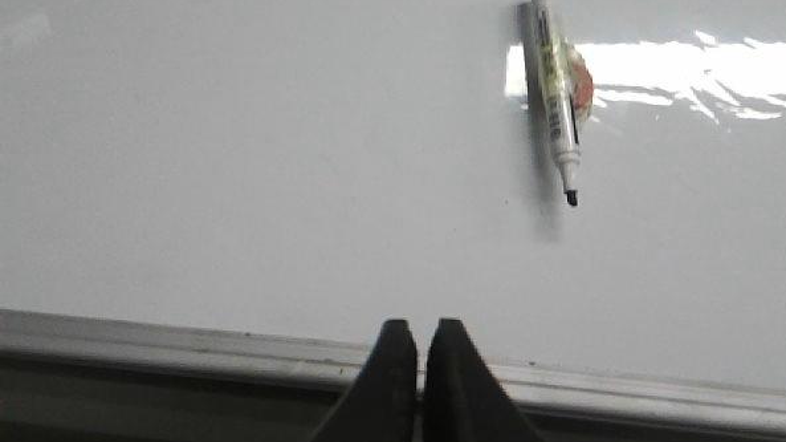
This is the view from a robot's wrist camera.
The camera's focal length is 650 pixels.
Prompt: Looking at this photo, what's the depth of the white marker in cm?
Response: 34.1 cm

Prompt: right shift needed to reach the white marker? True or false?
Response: True

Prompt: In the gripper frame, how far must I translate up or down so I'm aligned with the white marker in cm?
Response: Up 0.4 cm

